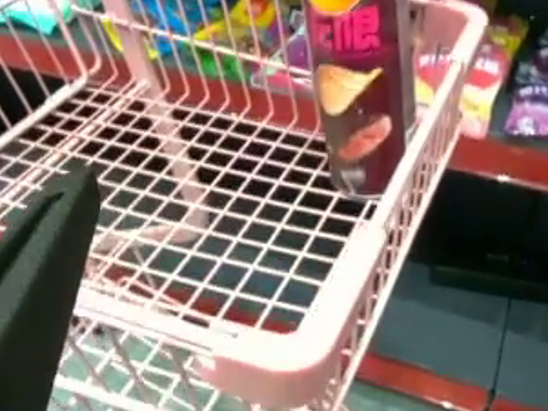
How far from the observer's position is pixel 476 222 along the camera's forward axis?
1.021 metres

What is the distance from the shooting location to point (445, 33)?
0.406m

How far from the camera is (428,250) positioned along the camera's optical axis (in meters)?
1.029

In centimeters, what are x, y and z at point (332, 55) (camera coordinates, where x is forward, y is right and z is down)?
(35.9, 3.5, -9.0)

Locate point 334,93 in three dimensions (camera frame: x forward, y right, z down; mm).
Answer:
(377, 38, -70)

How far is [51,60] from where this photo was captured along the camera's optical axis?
0.831 metres

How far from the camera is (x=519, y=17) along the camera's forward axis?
834 mm

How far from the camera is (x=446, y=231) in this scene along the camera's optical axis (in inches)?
41.52

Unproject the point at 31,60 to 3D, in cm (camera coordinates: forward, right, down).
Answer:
(83.1, -33.6, -19.9)

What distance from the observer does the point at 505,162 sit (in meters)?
0.640

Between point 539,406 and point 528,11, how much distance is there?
0.568 m

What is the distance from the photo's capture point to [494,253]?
101.8 cm

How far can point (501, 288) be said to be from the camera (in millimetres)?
979

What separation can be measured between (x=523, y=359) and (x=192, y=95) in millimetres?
636

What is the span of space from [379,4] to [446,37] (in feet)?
0.292
